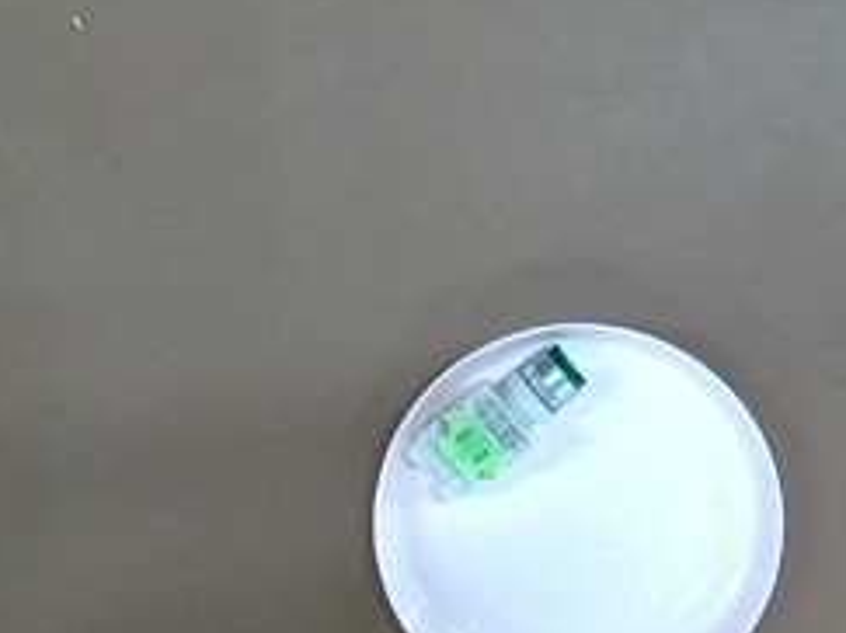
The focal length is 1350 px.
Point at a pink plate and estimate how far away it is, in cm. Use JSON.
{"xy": [628, 596], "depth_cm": 62.5}
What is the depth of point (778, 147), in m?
0.601
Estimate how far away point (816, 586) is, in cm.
62.6
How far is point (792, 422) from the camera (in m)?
0.616
